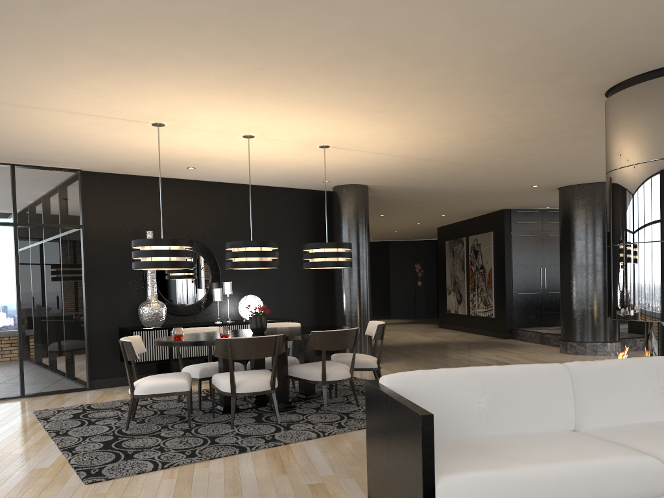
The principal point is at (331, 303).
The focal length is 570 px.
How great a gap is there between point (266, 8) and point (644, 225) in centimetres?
311

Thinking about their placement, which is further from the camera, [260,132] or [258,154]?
[258,154]

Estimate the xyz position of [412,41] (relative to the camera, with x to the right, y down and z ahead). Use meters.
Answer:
(0.51, -1.64, 3.58)

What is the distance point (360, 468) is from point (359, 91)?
2.84 meters

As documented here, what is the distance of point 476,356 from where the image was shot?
30.9ft

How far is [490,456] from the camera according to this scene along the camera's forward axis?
7.66ft

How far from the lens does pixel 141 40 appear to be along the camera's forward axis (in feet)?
11.4

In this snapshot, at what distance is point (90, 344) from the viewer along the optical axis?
283 inches

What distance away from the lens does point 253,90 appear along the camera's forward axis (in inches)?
173

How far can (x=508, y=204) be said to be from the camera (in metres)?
11.3

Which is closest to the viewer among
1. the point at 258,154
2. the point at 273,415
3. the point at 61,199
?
the point at 273,415

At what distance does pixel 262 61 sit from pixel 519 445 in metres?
2.91

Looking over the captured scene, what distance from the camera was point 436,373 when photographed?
276 centimetres

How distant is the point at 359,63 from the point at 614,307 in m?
2.74

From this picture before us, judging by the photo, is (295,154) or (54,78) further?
(295,154)

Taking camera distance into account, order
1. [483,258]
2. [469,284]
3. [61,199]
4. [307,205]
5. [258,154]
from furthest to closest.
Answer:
[469,284], [483,258], [307,205], [61,199], [258,154]

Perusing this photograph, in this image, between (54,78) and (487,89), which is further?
(487,89)

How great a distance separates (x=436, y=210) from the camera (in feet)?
39.1

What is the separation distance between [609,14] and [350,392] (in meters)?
4.34

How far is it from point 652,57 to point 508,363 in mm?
5266

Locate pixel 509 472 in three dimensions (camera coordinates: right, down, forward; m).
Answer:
(0.66, 0.63, 2.14)

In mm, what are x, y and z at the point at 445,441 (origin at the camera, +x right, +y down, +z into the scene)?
(526, 635, 2645)

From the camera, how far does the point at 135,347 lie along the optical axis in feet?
17.5
